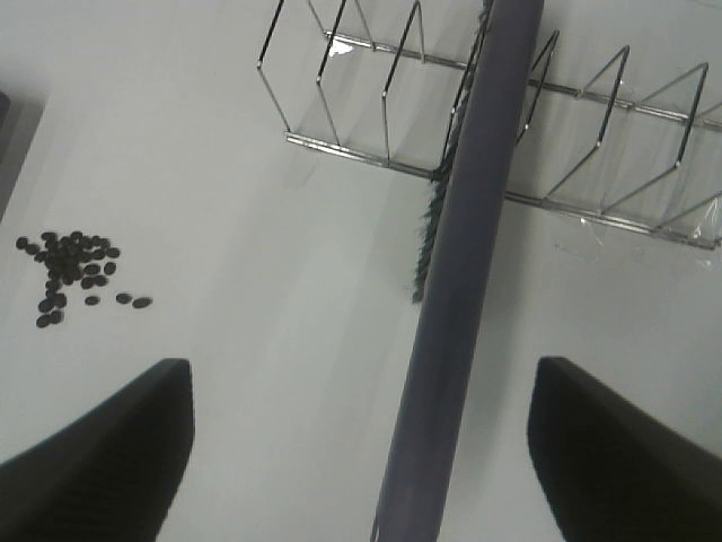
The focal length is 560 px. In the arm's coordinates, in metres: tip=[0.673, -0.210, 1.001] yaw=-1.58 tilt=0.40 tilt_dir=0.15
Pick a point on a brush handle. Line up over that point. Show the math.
Brush handle: pixel (410, 510)
Going straight down, the gripper lands at: (378, 308)
Gap right in the image ≈ 0.016 m
Gap up in the image ≈ -0.076 m
Image right, in the arm's axes = (cos(yaw), sin(yaw)) = (cos(-1.58), sin(-1.58)) = (-0.009, -1.000)
Image up, in the arm's axes = (-sin(yaw), cos(yaw)) = (1.000, -0.009)
Move = gap right × image right + gap up × image up = 0.016 × (-0.009, -1.000) + (-0.076) × (1.000, -0.009) = (-0.076, -0.015) m
New position = tip + move = (0.673, -0.210) + (-0.076, -0.015) = (0.597, -0.225) m
Distance to move = √((-0.076)² + (-0.015)²) = 0.077 m
Lined up already (within 0.02 m)? 0.077 ≥ 0.02, so no
